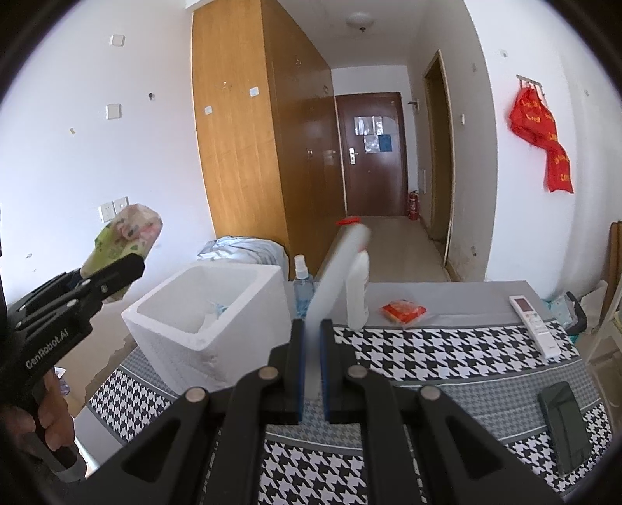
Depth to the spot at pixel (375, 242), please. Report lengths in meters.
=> ~2.7 m
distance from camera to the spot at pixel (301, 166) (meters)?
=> ~1.8 m
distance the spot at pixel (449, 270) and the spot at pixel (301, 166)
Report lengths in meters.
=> ~1.5 m
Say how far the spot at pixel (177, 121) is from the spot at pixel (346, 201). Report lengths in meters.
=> ~3.0 m
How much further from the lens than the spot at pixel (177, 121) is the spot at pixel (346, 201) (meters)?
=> ~2.7 m
